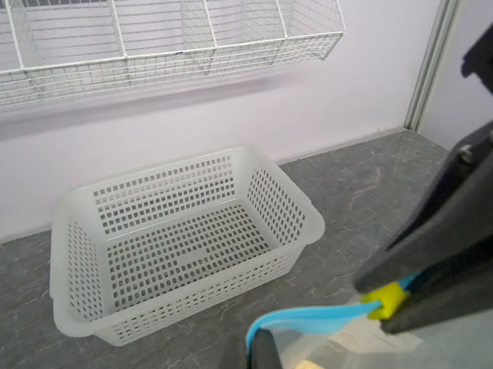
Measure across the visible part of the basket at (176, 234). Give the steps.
Physical size ≈ 35.5 cm
Edge pixels: (50, 287), (293, 183)
Size in pixels = √((293 - 50)² + (287 - 183)²) = 264 px
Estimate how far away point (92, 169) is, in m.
0.602
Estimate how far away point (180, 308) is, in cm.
39.5
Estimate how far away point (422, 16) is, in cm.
76.5
